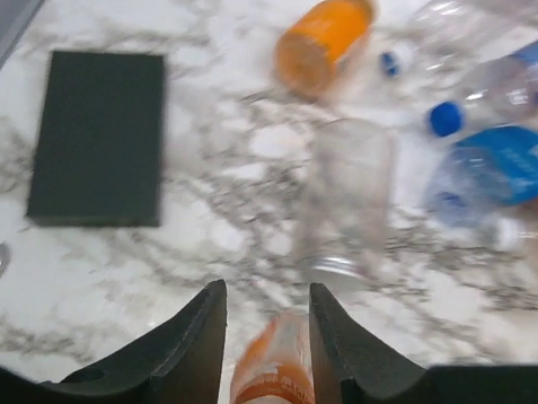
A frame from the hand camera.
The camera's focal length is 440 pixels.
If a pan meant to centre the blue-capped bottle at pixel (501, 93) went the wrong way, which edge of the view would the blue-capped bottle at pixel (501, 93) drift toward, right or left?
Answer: right
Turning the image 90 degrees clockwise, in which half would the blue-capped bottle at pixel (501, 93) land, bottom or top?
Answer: bottom
